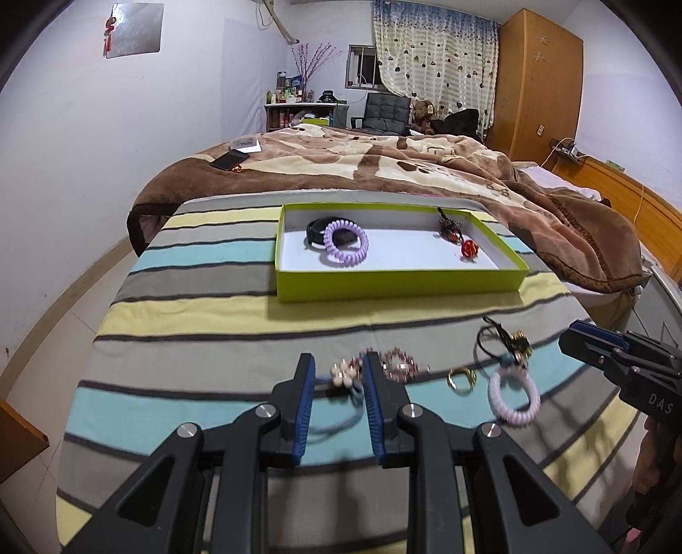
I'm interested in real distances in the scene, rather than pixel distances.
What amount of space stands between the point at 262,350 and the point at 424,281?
0.150 metres

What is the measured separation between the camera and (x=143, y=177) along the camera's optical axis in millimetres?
1102

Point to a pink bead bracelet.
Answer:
(401, 367)

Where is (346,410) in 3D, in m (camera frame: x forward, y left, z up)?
(0.156, -0.006, -0.075)

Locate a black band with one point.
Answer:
(320, 226)

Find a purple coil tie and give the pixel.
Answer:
(346, 248)

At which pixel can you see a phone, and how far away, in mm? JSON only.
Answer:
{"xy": [229, 160], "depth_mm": 755}

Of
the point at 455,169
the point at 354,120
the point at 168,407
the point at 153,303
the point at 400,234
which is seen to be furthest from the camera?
the point at 354,120

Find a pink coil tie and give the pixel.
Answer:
(514, 396)

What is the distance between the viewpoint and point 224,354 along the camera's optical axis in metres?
0.179

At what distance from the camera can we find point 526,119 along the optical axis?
1207mm

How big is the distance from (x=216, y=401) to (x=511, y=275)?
0.986ft

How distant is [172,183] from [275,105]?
80.98 inches

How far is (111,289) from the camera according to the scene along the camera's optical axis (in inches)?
36.30

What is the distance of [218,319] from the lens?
20.5 cm

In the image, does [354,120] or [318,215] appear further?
[354,120]

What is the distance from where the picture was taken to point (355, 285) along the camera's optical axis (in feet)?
0.723

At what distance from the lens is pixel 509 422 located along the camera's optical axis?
0.470 ft

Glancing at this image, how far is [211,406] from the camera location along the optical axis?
147 mm

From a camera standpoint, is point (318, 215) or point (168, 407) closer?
point (168, 407)

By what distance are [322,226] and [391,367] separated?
203mm

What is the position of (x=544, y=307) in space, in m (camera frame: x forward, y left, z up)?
(0.244, -0.251, -0.017)

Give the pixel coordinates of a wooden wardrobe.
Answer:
(537,81)
